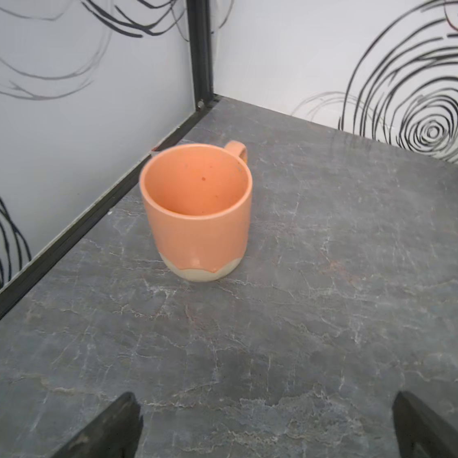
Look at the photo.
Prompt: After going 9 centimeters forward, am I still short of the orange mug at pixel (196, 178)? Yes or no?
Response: Yes

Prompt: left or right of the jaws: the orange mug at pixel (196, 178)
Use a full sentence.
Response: Compared with the jaws, the orange mug at pixel (196, 178) is off to the left.

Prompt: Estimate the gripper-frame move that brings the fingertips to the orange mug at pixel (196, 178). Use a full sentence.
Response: Measured from the fingertips in the end effector's frame, the orange mug at pixel (196, 178) lies 6.7 centimeters left, 2.4 centimeters up and 20.1 centimeters forward.

